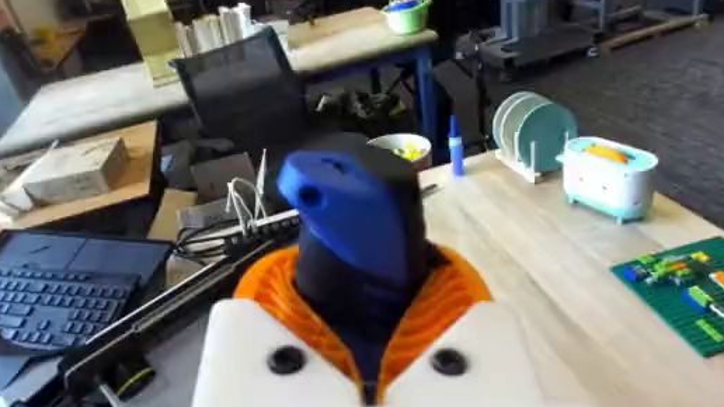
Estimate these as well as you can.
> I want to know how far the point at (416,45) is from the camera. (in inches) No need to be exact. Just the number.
81
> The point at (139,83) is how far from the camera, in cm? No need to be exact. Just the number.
223
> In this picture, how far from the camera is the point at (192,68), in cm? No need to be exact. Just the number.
188
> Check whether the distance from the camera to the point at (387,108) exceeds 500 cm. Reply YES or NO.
NO
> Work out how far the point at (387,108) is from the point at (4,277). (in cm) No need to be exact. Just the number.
200
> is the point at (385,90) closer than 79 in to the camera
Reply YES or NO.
NO
